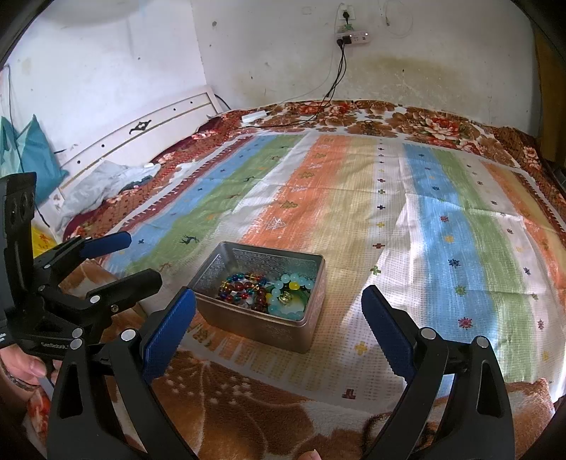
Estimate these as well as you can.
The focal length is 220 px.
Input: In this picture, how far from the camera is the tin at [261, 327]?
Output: 0.204 m.
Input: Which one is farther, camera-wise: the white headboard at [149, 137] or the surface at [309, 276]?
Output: The white headboard at [149, 137].
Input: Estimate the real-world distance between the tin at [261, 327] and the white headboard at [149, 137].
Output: 1.122 m.
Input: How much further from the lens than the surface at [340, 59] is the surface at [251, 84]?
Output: 0.287 m.
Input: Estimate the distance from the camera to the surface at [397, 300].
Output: 0.243 m.
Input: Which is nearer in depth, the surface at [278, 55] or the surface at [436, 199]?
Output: The surface at [436, 199].
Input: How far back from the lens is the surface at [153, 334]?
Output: 0.066 m.
